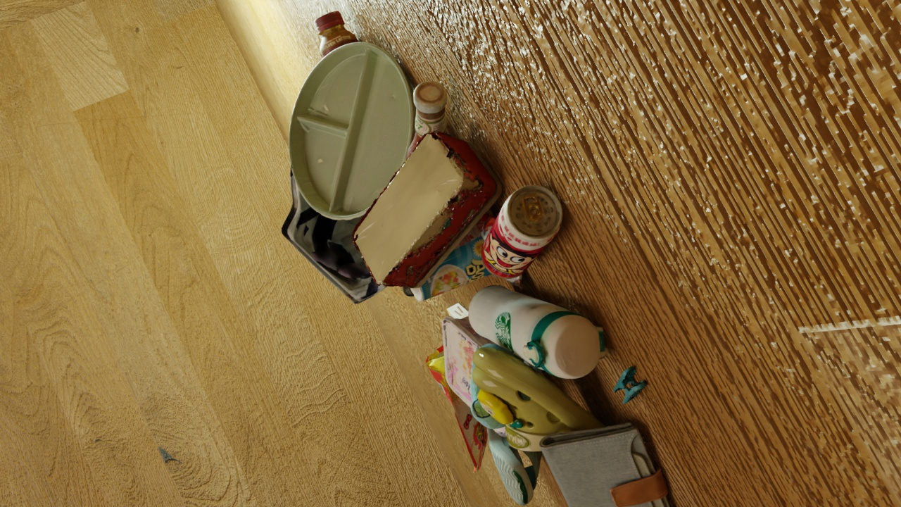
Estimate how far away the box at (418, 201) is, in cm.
69.2
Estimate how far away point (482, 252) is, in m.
0.716
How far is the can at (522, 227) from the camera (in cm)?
61.2
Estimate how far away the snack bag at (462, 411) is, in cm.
109.2
